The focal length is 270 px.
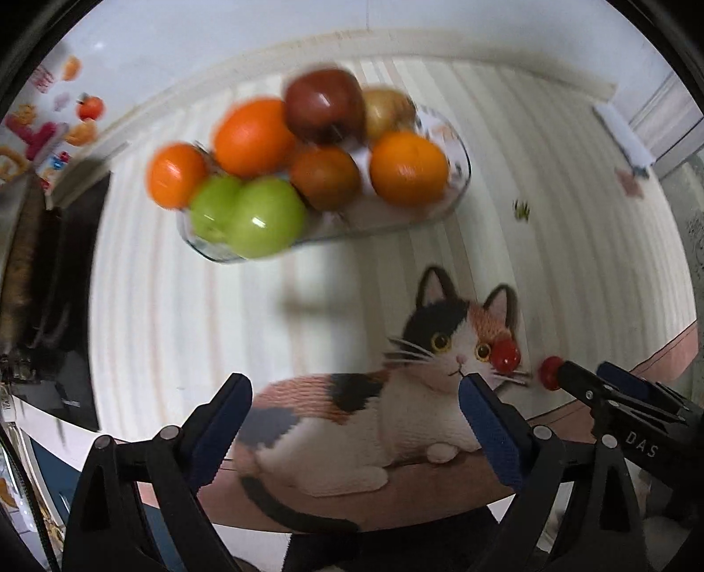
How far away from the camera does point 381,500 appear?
7.16 inches

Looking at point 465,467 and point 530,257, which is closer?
point 465,467

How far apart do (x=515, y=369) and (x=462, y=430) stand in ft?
0.231

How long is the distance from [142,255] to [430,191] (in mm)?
312

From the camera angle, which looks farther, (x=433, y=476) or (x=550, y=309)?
(x=550, y=309)

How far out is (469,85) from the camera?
272 millimetres

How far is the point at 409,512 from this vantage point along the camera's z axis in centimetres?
17.7

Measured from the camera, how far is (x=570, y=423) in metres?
0.180

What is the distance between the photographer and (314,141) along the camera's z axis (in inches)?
6.59

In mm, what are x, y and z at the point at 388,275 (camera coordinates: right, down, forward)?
(30, -9, 224)

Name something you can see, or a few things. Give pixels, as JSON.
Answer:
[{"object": "dark hob", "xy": [64, 286]}, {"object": "glass bowl", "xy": [463, 174]}]

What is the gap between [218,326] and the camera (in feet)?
0.737

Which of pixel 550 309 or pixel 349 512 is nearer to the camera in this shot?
pixel 349 512

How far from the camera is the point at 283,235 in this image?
0.568ft

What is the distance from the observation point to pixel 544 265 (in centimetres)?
21.6

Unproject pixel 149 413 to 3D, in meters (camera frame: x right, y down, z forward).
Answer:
(-0.222, 0.135, 0.211)

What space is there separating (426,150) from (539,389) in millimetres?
228

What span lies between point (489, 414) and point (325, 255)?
183 mm
